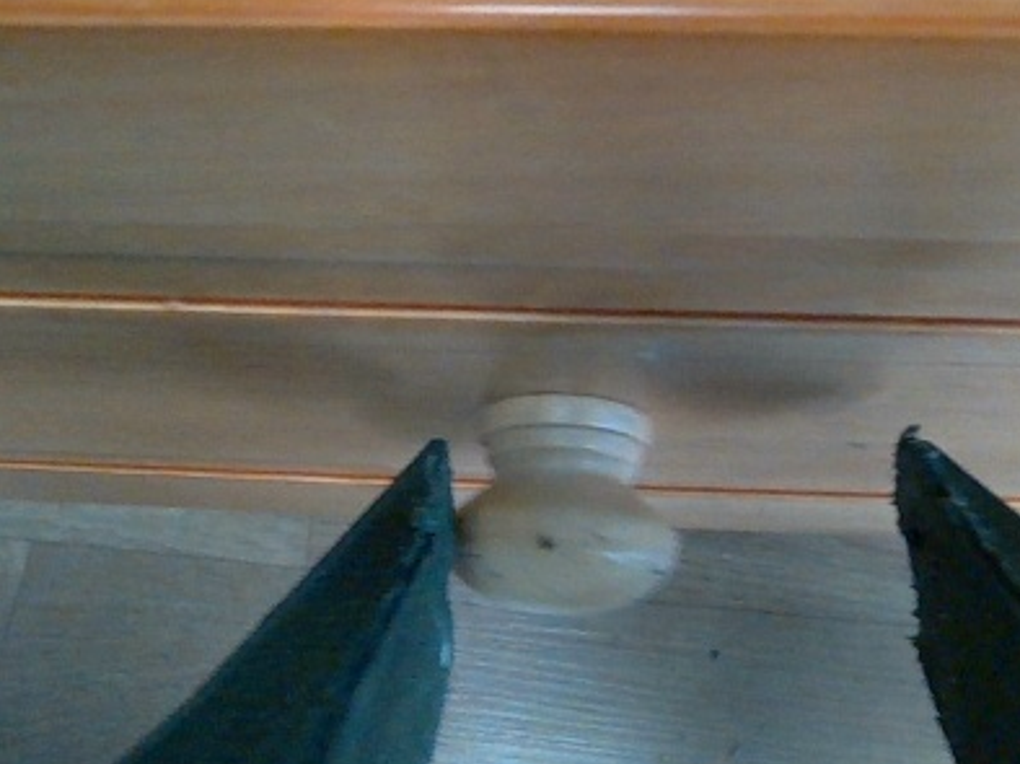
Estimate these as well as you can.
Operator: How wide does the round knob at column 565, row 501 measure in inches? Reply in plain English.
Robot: A gripper closing on the round knob at column 565, row 501 needs an opening of about 0.7 inches.
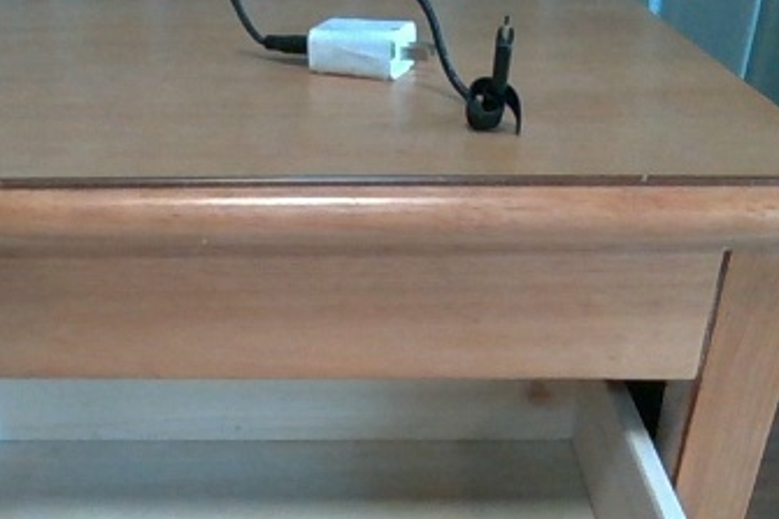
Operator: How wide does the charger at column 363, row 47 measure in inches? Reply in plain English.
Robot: A gripper closing on the charger at column 363, row 47 needs an opening of about 1.2 inches.
